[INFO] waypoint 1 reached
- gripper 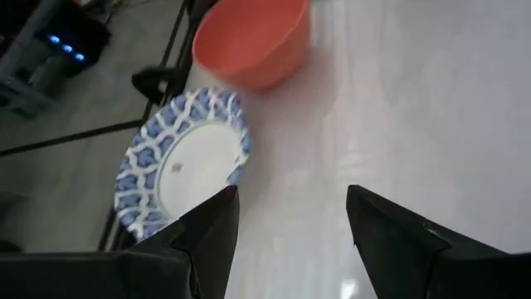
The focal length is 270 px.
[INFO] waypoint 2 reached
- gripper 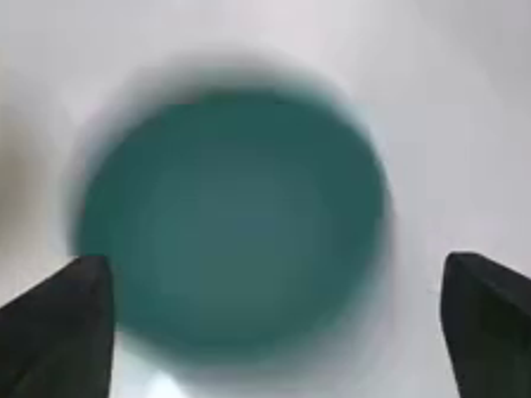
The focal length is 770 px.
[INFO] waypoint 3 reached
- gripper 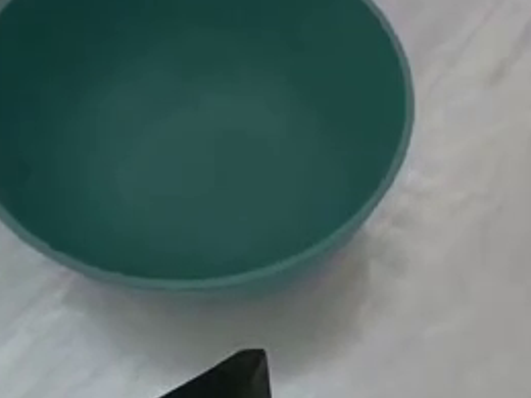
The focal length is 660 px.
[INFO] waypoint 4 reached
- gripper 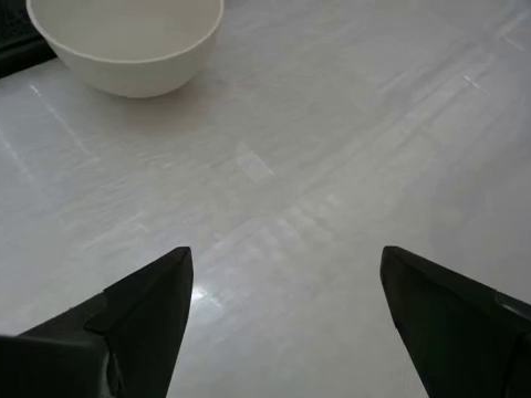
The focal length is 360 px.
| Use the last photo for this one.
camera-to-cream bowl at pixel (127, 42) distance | 32.9 cm |
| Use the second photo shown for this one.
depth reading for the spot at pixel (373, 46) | 46.9 cm |
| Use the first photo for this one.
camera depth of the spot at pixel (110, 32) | 325.9 cm |
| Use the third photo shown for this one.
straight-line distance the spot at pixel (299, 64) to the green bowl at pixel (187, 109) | 5.2 cm |
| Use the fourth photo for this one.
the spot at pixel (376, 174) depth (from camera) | 33.1 cm |
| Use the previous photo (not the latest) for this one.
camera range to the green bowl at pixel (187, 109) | 29.4 cm |
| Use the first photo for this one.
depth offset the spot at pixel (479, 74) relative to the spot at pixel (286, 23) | -12.3 cm |
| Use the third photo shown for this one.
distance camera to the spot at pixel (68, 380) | 25.4 cm |
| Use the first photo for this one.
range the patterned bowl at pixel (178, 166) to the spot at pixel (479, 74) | 35.2 cm |
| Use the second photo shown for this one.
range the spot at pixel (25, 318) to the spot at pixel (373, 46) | 41.1 cm |
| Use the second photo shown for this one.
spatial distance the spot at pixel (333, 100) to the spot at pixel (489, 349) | 36.8 cm |
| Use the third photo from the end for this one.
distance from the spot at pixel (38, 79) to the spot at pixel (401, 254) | 24.5 cm |
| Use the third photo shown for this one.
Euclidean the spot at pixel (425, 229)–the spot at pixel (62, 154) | 14.9 cm |
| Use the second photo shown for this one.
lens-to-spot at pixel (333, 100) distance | 45.4 cm |
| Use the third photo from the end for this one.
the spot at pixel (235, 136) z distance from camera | 38.3 cm |
